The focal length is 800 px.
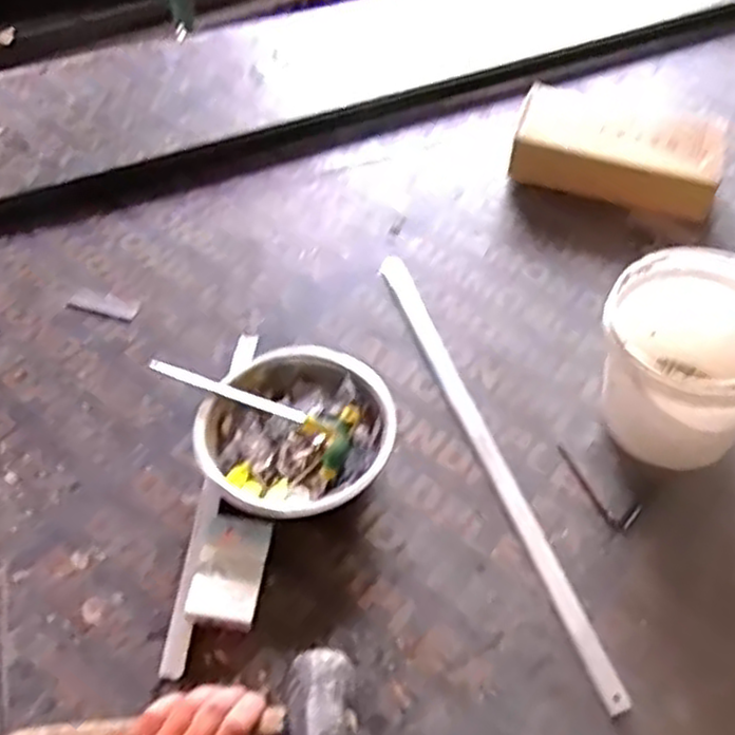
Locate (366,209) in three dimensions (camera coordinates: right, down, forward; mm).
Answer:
(0, -200, 1003)

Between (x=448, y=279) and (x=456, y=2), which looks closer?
(x=448, y=279)

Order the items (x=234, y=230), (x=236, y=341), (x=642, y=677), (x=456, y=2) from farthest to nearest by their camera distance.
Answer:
1. (x=456, y=2)
2. (x=234, y=230)
3. (x=236, y=341)
4. (x=642, y=677)

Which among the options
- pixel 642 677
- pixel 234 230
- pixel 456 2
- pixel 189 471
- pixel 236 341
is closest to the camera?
pixel 642 677

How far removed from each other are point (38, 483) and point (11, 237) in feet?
1.204

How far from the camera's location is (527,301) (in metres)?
0.911

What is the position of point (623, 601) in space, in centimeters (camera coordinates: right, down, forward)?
(22.5, 20.5, 69.2)

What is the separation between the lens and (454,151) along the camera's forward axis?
1080 millimetres

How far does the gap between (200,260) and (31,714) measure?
518mm

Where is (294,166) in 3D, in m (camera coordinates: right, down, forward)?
(-0.096, -0.267, 1.054)

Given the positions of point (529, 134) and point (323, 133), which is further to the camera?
point (323, 133)

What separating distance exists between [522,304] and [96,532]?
508 mm

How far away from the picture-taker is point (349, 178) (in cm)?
103.7

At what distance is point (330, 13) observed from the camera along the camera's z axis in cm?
128.8

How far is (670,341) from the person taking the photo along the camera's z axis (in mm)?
810

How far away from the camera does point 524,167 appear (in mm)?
998

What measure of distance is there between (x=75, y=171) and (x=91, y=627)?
638 millimetres

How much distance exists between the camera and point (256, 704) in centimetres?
61.0

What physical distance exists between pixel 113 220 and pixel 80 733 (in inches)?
24.40

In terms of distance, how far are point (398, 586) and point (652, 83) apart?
32.95 inches

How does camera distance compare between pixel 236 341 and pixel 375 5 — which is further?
pixel 375 5

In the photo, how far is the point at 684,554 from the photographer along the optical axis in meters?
0.714

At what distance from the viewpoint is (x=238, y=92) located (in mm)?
1176
